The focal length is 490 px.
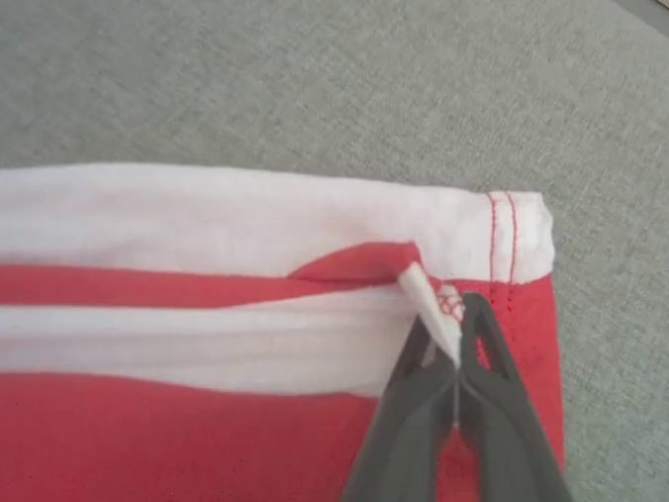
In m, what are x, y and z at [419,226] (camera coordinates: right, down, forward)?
(0.021, -0.006, 0.122)

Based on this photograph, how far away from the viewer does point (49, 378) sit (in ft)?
0.374

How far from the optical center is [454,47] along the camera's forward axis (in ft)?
0.482

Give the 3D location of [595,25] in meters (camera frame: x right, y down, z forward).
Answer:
(0.087, -0.077, 0.153)

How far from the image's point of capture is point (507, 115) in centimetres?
14.0

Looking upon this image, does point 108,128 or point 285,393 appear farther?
point 108,128

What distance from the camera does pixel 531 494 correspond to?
0.056 m

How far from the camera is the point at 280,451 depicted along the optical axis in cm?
10.9

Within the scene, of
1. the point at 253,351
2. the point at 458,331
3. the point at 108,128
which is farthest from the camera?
the point at 108,128

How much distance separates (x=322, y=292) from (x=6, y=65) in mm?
104

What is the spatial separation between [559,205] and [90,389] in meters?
0.123

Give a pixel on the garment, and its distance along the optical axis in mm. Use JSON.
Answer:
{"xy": [50, 477], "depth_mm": 108}

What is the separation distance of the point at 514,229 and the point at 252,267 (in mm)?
66

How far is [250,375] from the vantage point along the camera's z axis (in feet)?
0.374

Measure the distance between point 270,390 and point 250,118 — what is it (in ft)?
0.236

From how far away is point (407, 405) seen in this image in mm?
75

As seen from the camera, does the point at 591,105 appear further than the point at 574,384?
Yes

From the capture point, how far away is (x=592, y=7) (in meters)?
0.155
